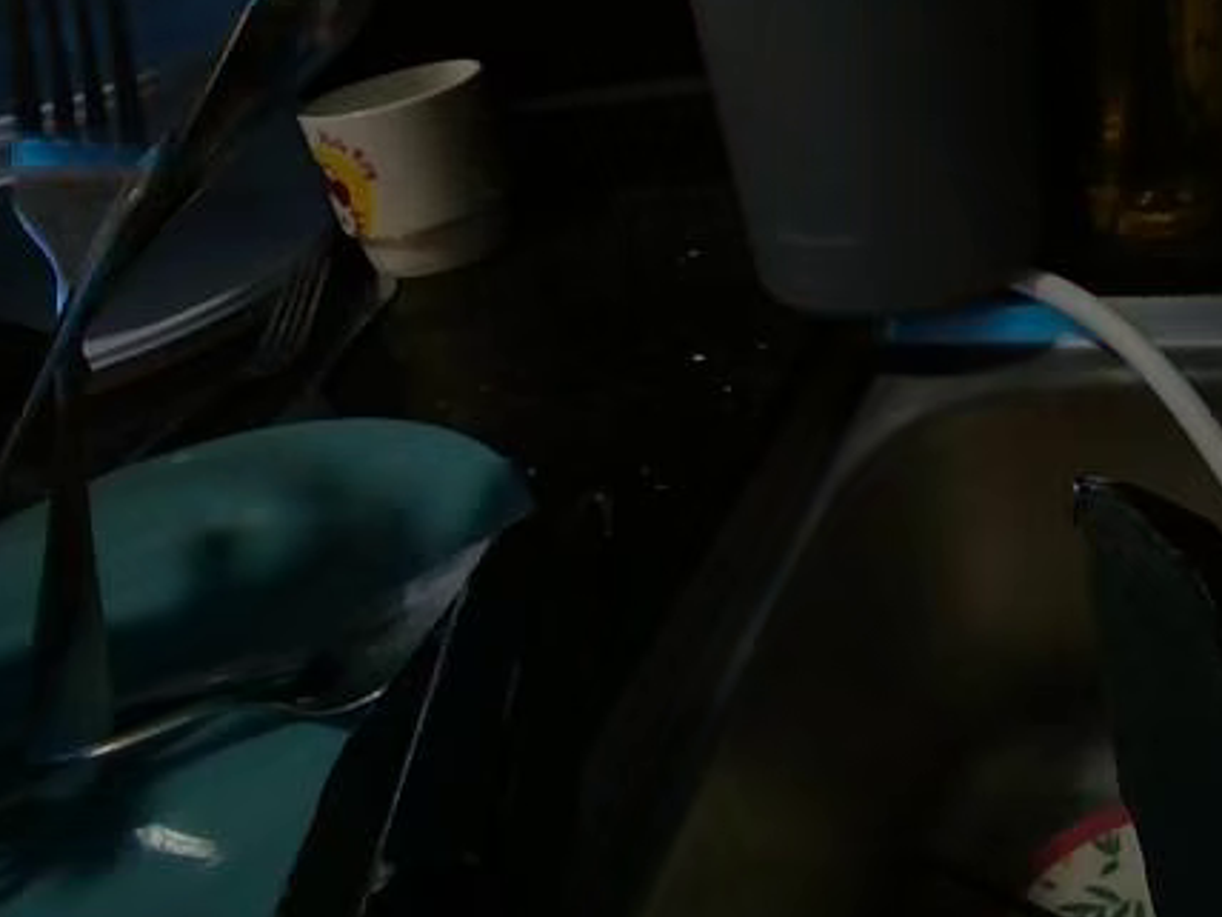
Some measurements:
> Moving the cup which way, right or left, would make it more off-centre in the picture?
left
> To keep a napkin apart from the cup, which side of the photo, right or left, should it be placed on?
right
